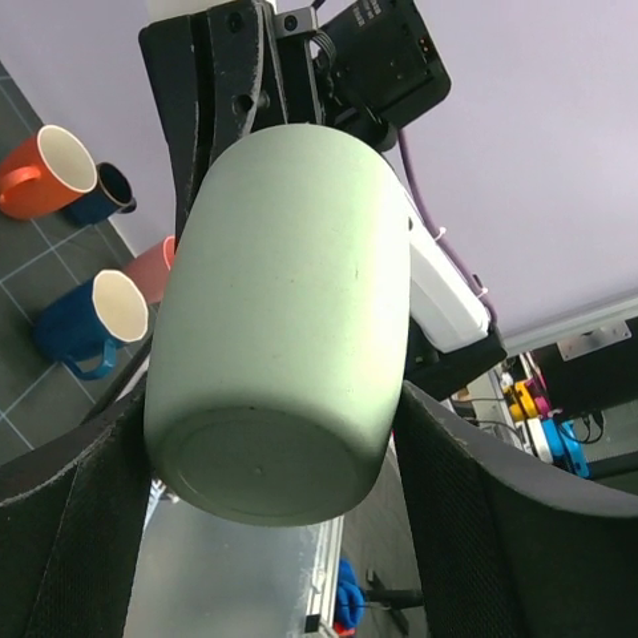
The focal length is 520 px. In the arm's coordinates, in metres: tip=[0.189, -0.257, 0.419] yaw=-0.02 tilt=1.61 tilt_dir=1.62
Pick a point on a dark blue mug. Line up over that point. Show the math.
Dark blue mug: pixel (104, 315)
Where the gripper would land: left of the image
Offset right in the image ~ 0.125 m
Offset up in the image ~ 0.296 m
Image right, in the arm's axes = (cos(yaw), sin(yaw)) = (cos(-0.02), sin(-0.02)) = (1.000, -0.020)
Image up, in the arm's axes = (-sin(yaw), cos(yaw)) = (0.020, 1.000)
Move = offset right * image right + offset up * image up = 0.125 * (1.000, -0.020) + 0.296 * (0.020, 1.000) = (0.131, 0.293) m
Goal = tip + move = (0.189, -0.257) + (0.131, 0.293) = (0.320, 0.036) m
Length of the move = sqrt(0.131**2 + 0.293**2) = 0.321 m
Lined up before the move (within 0.02 m)? 0.321 >= 0.02, so no
